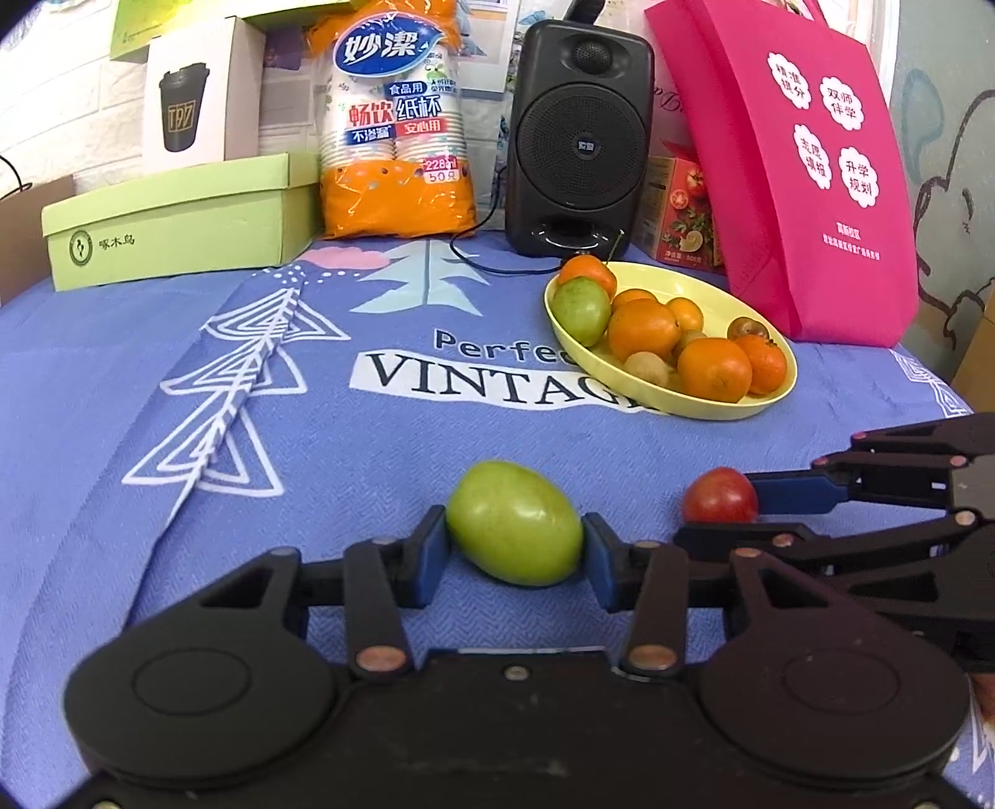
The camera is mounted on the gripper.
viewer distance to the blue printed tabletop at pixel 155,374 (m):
0.202
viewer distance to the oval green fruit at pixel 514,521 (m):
0.133
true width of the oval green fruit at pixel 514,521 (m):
0.045
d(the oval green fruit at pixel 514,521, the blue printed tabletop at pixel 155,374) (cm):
21.7
